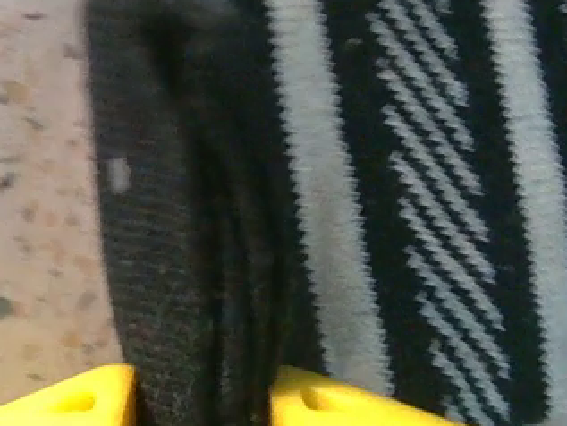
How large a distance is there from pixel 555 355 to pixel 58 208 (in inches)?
3.67

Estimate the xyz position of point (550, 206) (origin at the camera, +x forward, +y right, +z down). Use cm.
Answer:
(13.6, 4.8, -0.2)

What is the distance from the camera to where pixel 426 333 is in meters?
0.123

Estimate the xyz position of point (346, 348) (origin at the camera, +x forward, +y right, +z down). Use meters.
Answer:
(0.116, 0.010, 0.021)

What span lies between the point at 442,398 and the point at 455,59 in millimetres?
58

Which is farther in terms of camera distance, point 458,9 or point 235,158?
point 458,9

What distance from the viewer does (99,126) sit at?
0.335 ft

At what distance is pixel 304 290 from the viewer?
11.3 cm

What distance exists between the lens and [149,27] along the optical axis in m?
0.094

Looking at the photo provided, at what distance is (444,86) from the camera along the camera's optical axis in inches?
4.90

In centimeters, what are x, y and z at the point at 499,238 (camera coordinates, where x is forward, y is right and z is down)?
(13.1, 3.8, 0.4)

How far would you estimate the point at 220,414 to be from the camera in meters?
0.088

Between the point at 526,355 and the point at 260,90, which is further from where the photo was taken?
the point at 526,355

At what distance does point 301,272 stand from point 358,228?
0.041ft

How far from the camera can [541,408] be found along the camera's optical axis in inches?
5.37

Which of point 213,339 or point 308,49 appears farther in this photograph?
point 308,49

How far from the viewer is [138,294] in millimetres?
96

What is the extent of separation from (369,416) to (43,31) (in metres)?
0.072

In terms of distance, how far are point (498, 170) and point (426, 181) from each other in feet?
0.052

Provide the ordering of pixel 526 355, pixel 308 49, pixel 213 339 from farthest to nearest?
pixel 526 355 > pixel 308 49 > pixel 213 339

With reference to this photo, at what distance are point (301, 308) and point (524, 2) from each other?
71 mm

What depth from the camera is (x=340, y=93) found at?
0.115 meters

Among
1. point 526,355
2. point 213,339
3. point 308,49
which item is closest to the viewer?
point 213,339
